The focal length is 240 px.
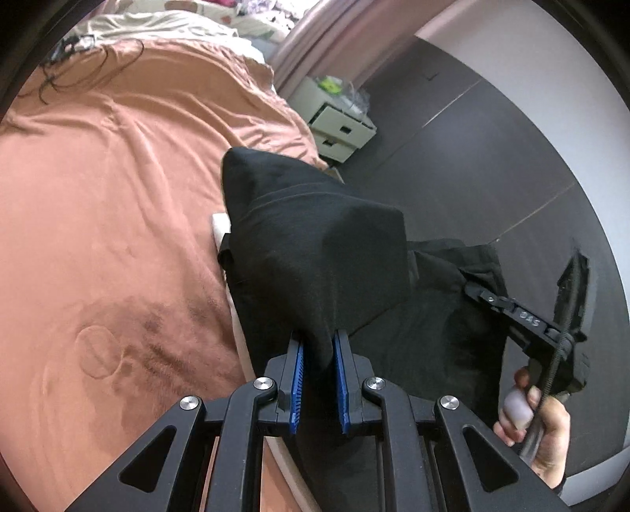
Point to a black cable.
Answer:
(48, 80)

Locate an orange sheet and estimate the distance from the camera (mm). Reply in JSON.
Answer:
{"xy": [118, 197], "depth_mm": 223}

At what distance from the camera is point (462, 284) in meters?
0.26

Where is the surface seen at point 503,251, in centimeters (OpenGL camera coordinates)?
(81.0, 10.0, -82.7)

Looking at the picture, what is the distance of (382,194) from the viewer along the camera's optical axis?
1283 millimetres

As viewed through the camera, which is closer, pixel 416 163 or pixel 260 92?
pixel 260 92

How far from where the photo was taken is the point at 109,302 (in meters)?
0.18

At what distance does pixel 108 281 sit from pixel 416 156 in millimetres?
1340

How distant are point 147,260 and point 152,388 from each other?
5.47 inches

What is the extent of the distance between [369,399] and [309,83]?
1451 millimetres

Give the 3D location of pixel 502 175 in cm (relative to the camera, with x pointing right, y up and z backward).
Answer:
(82.7, 44.6, -78.6)

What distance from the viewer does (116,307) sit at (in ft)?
0.59

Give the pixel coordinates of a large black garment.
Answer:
(315, 252)

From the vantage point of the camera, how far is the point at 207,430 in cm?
6.1

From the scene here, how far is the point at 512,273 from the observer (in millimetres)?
803

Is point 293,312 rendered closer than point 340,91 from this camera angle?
Yes

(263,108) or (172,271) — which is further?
(263,108)

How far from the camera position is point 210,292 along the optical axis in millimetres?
255

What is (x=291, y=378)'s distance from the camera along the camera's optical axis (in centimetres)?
8.2

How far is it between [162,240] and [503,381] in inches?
51.36
